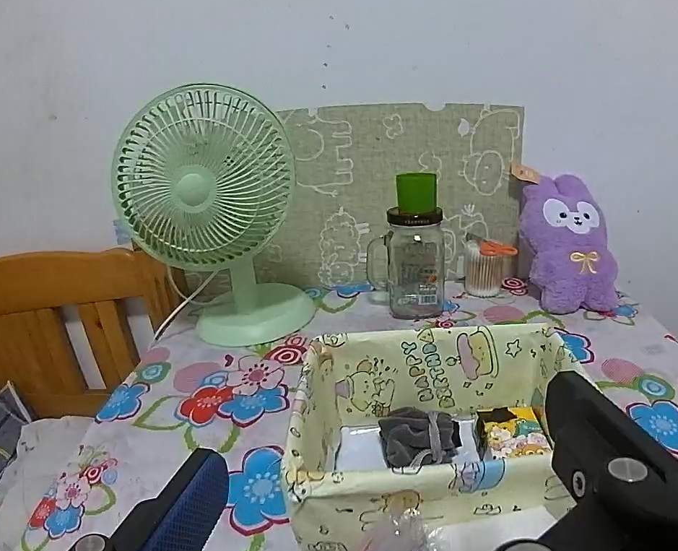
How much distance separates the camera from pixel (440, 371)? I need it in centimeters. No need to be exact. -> 34 cm.
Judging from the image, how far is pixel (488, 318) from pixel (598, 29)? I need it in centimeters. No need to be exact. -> 51 cm.
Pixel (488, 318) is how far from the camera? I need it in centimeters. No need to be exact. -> 56 cm.
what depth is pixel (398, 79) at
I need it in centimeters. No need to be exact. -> 61 cm.
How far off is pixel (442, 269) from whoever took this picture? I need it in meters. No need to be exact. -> 0.56 m.
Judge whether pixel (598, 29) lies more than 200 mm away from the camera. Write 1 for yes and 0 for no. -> 1
